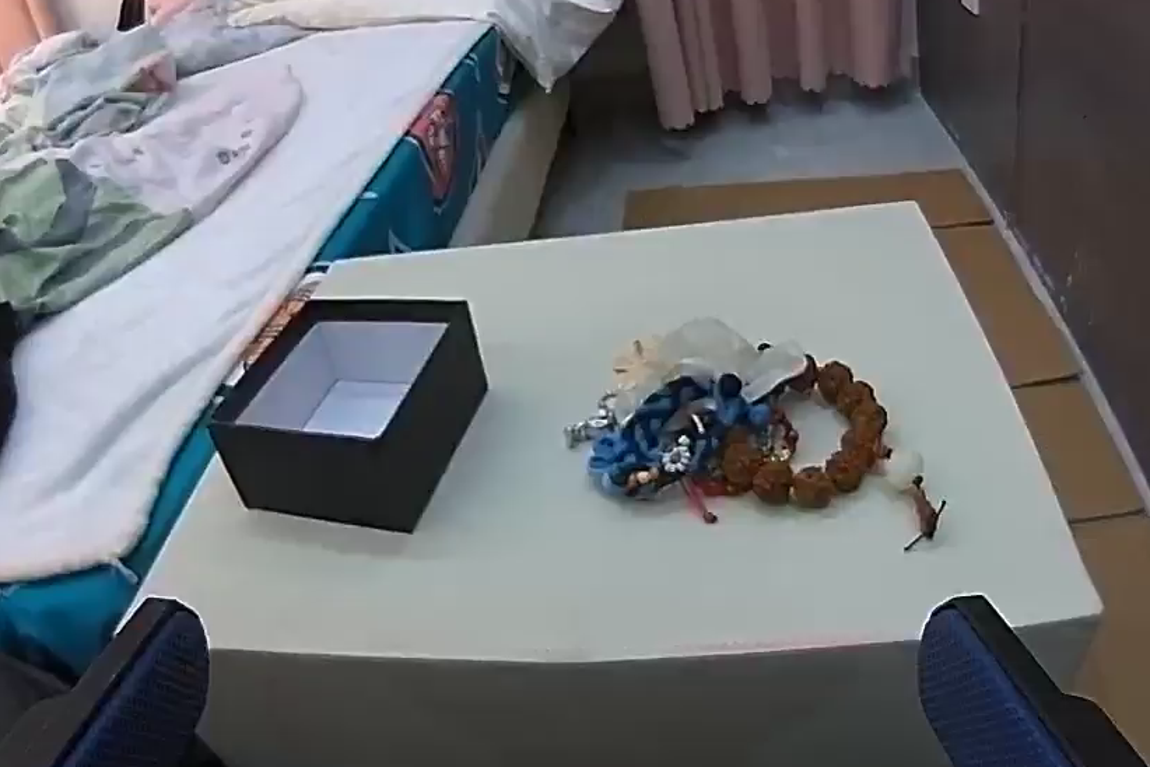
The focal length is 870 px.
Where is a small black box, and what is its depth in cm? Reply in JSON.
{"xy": [323, 456], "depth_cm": 39.1}
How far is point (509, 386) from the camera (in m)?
0.49
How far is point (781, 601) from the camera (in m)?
0.33
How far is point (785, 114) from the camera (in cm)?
191.0
